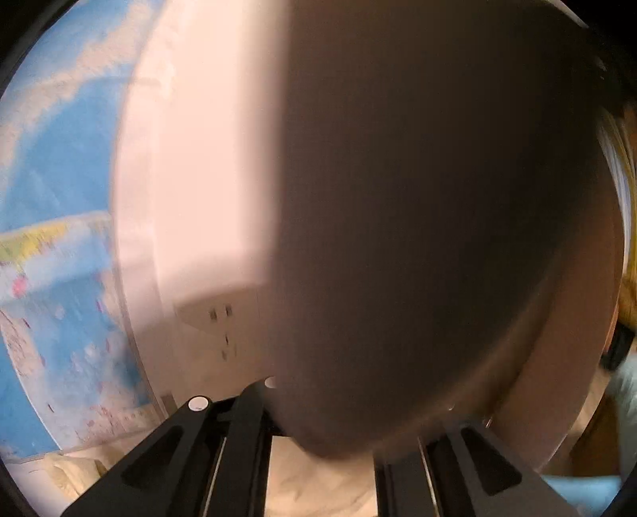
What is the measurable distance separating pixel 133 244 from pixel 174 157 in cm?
7.5

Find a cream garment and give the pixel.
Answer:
[319, 485]

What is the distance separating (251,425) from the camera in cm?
6.3

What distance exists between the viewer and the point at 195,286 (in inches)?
7.15

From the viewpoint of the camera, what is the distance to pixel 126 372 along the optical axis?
151 mm

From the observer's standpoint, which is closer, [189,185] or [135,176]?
[135,176]

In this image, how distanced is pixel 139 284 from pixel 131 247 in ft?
0.09

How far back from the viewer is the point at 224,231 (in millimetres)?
190

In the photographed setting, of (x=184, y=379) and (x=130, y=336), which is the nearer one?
(x=130, y=336)

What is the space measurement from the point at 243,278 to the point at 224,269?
0.02m

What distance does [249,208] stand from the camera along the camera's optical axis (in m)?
0.20

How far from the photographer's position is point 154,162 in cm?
14.4

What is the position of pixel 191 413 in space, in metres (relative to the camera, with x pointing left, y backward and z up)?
(0.042, -0.065, -0.047)

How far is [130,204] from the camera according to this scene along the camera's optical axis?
0.445 ft

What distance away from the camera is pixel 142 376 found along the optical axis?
161mm

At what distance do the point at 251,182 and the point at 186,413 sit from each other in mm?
180

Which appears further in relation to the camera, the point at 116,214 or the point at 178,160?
the point at 178,160

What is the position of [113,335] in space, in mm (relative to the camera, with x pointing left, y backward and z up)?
(164, -142, -50)
